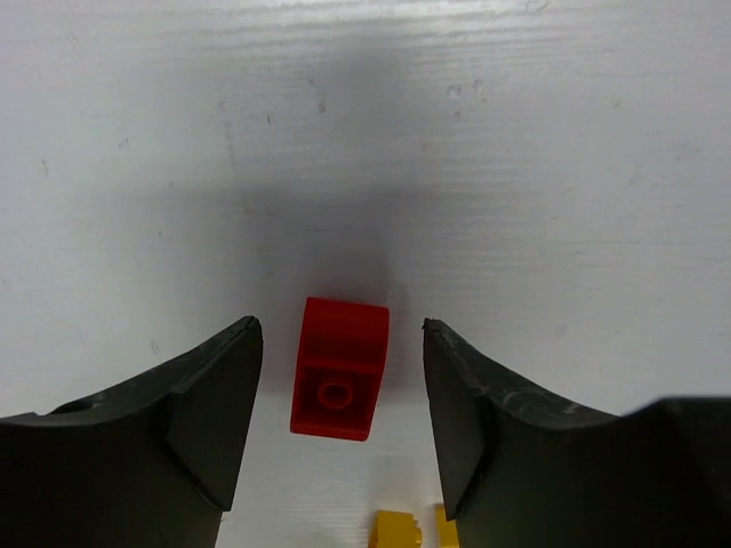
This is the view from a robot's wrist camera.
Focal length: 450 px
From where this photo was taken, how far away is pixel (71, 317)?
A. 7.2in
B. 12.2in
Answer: A
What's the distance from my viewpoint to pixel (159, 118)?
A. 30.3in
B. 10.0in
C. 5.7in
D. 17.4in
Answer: C
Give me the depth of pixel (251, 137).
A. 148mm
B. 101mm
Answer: A
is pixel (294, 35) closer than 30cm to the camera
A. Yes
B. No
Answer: A
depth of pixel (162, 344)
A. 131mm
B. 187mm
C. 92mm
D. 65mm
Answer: B
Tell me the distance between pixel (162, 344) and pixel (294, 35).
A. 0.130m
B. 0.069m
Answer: A
